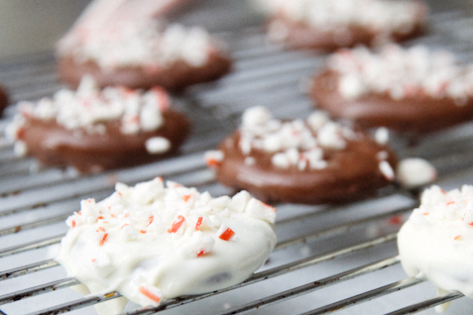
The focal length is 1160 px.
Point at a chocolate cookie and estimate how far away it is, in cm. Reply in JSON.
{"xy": [301, 160], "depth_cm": 32.2}
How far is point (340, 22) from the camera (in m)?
0.460
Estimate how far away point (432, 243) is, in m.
0.270
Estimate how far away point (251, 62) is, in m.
0.475
